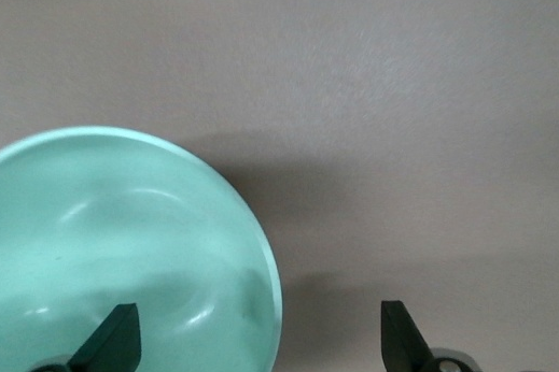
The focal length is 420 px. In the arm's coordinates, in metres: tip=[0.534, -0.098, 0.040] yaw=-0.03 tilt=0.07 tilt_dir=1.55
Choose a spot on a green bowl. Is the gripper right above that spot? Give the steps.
Green bowl: at (92, 254)
Going straight down, the gripper lands at: (263, 291)
Offset right in the picture ≈ -0.083 m
Offset up in the picture ≈ 0.014 m
Picture right, in the arm's axes = (cos(yaw), sin(yaw)) = (cos(-0.03), sin(-0.03)) = (1.000, -0.030)
Picture up, in the arm's axes = (-sin(yaw), cos(yaw)) = (0.030, 1.000)
Move = offset right * picture right + offset up * picture up = -0.083 * (1.000, -0.030) + 0.014 * (0.030, 1.000) = (-0.083, 0.016) m
New position = tip + move = (0.534, -0.098) + (-0.083, 0.016) = (0.451, -0.082) m
Length of the move = sqrt((-0.083)^2 + 0.016^2) = 0.085 m
Lined up (within 0.02 m)? 0.085 >= 0.02, so no
